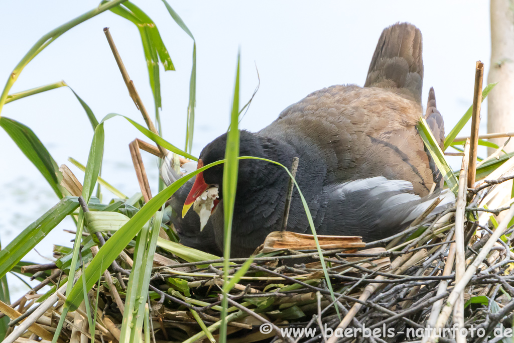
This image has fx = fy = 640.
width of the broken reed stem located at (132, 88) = 0.4cm
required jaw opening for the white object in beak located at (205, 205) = 1.2cm
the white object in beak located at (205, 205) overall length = 2.7cm
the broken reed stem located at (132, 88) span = 8.7cm
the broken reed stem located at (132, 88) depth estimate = 39.4cm
